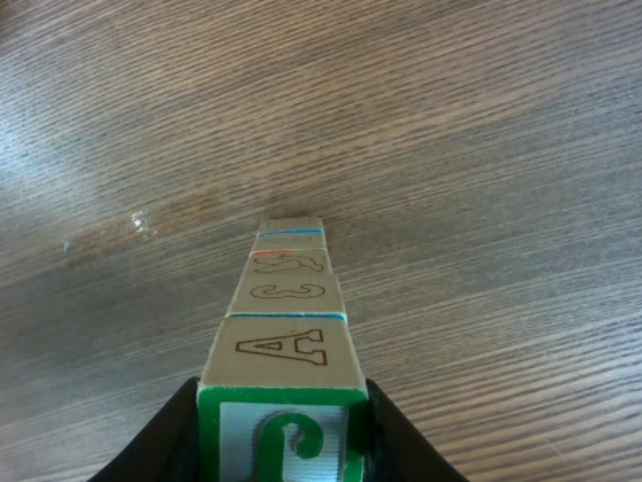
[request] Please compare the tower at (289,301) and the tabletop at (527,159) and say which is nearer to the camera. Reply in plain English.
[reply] The tower sits closer.
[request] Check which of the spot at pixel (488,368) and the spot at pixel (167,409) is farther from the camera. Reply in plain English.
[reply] The spot at pixel (488,368), I'd say.
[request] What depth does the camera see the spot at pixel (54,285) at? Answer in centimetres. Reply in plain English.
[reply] Depth: 22.4 cm.
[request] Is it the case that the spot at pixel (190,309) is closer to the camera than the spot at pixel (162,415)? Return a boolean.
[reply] False
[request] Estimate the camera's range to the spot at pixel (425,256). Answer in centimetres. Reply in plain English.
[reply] 22.9 cm from the camera.
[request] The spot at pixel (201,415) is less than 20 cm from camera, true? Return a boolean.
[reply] True
